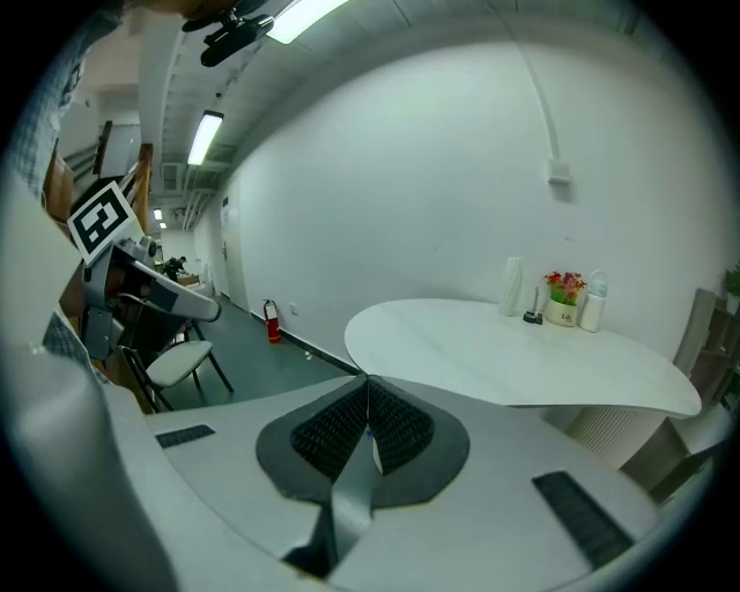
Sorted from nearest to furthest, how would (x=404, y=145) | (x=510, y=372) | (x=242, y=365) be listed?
(x=510, y=372) < (x=404, y=145) < (x=242, y=365)

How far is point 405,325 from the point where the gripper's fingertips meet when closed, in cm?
40.9

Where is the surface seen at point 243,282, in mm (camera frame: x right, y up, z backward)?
(-1811, 177, -2177)

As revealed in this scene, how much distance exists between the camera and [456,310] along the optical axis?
1.961ft

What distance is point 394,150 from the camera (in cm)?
72.0

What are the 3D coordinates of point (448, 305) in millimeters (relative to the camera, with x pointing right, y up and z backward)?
(304, -42, -646)

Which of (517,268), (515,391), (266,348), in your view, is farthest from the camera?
(266,348)

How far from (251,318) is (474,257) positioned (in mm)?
2699

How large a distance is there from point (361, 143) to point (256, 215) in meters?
1.435

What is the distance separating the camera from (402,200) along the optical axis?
0.768 m

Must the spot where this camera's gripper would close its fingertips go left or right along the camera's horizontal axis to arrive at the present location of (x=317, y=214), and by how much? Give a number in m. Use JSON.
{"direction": "left", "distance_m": 0.349}

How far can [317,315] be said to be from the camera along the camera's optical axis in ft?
4.337

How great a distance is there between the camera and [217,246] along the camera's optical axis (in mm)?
2804

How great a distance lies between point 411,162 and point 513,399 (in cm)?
93.4

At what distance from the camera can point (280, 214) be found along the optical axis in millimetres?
1340

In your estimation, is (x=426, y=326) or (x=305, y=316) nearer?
(x=426, y=326)

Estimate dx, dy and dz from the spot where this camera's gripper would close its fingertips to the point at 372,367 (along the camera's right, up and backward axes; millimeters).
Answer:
(12, -88, -220)

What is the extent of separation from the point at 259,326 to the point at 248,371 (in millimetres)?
886

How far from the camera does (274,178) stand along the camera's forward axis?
1.302 metres

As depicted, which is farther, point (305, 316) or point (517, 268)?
point (305, 316)

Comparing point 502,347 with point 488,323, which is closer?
point 502,347

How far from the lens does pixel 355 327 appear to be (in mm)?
488

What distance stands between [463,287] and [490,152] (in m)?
0.591

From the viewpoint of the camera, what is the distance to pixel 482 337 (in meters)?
0.416

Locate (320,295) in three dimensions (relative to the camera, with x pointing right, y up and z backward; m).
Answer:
(-0.359, -0.003, -1.245)

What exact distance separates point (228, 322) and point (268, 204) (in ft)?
5.868

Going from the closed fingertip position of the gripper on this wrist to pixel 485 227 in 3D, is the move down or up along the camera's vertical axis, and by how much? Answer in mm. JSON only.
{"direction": "up", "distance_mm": 327}
